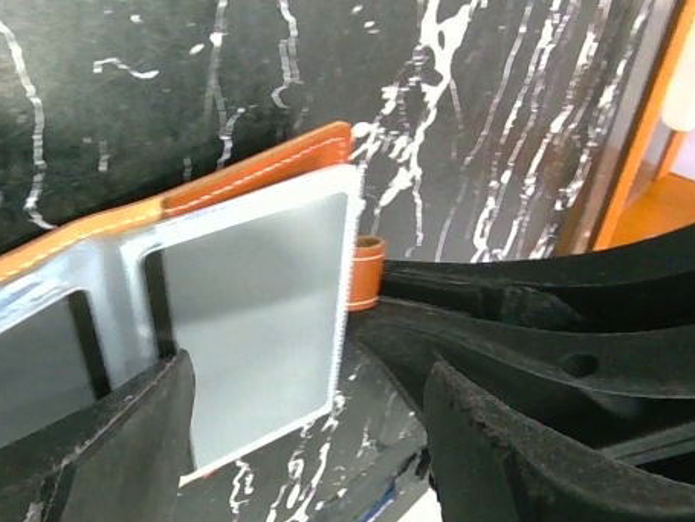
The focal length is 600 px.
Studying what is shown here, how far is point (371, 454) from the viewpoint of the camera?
347 millimetres

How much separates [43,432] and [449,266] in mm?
141

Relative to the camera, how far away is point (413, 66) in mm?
192

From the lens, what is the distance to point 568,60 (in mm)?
308

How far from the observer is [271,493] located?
253mm

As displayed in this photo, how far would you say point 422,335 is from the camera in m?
0.186

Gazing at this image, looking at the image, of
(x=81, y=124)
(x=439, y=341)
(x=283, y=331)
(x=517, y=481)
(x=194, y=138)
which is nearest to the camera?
(x=517, y=481)

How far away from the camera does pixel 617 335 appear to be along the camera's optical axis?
16.2 centimetres

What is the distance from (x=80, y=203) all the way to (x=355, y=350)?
161 mm

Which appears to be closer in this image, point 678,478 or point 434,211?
point 678,478

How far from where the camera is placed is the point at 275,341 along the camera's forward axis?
0.164 meters

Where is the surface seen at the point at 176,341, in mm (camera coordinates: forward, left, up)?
(140, 41, -19)

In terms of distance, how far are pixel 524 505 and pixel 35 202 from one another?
0.095 metres

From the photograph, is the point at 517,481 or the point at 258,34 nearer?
the point at 517,481

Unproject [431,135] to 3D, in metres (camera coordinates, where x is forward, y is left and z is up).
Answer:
(0.223, -0.030, 0.046)

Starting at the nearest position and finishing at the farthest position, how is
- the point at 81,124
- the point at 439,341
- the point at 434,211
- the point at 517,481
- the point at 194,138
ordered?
the point at 517,481, the point at 81,124, the point at 194,138, the point at 439,341, the point at 434,211

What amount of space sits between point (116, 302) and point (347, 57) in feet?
0.292

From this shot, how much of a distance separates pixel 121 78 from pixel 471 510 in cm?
10.1

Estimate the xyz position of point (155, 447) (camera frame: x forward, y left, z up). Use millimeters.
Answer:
(115, 38, -37)

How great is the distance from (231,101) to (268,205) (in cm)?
2.5

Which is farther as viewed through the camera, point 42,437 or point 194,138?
point 194,138

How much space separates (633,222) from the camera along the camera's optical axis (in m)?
0.588

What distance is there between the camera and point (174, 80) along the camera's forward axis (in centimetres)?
12.0
